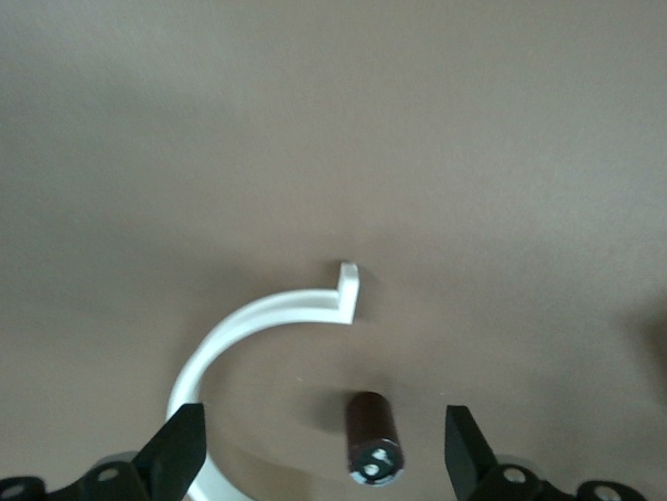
Is there a capacitor in view? (Y/N) Y
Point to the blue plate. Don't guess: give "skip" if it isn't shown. skip
Along the approach direction, how far must the gripper still advance to reach the white curved clip? Use a full sentence. Don't guess: give "skip" if it isn't shown. Along where the gripper points, the separation between its tips and the white curved clip is 0.058 m.
